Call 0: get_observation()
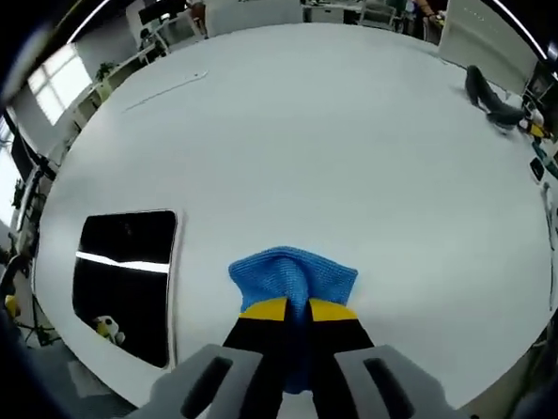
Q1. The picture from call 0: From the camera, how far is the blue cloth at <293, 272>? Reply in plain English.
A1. Roughly 10.4 centimetres.

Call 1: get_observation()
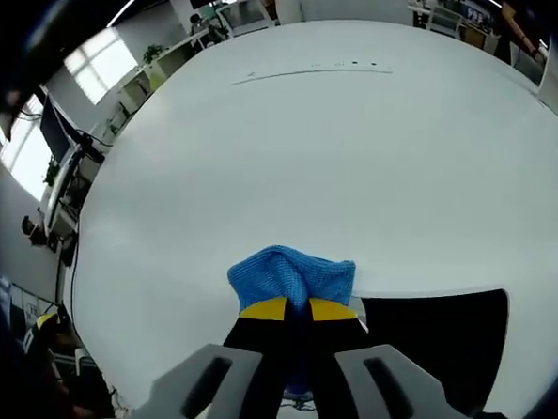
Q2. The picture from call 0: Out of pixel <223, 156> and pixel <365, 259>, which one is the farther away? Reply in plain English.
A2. Pixel <223, 156>, it's more distant.

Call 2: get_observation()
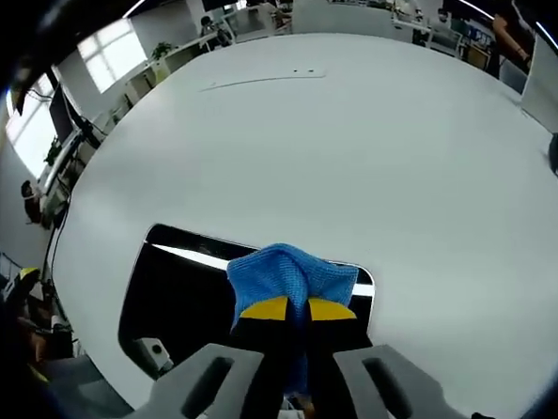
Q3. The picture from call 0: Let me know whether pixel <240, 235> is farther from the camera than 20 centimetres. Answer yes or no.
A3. no

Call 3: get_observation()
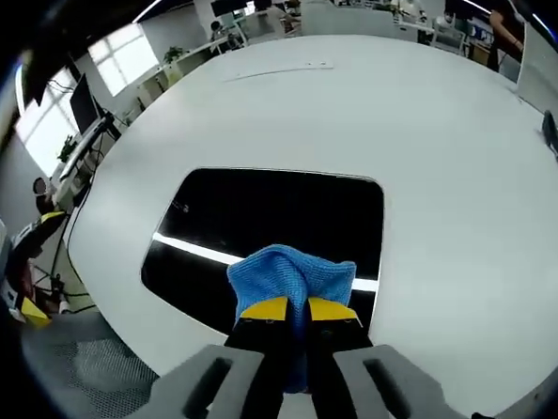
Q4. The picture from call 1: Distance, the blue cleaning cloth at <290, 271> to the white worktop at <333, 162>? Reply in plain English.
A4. It's about 11.9 centimetres.

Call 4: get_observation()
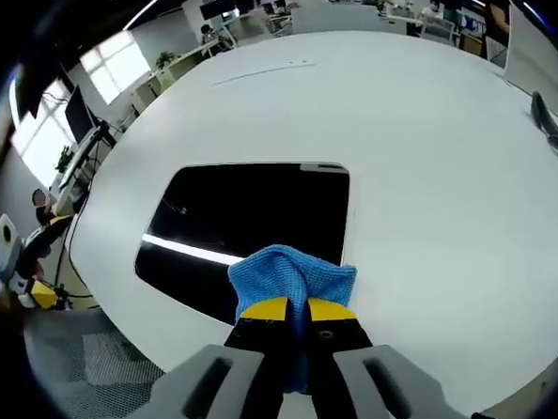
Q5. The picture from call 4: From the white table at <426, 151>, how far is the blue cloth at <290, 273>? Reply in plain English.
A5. Close to 19.3 centimetres.

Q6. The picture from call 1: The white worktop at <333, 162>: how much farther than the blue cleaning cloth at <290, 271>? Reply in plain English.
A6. Looks like 7.7 centimetres.

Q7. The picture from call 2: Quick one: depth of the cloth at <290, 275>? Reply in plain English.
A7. Roughly 10.8 centimetres.

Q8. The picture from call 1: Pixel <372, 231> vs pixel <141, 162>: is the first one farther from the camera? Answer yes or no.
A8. no

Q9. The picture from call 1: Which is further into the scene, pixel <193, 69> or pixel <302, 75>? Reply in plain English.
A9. That would be pixel <193, 69>.

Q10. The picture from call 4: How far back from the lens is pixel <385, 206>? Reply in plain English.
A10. Around 15.0 centimetres.

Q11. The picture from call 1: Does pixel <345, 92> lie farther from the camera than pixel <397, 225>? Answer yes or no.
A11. yes

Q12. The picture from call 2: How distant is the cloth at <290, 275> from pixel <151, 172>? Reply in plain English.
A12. It comes to 25.7 centimetres.

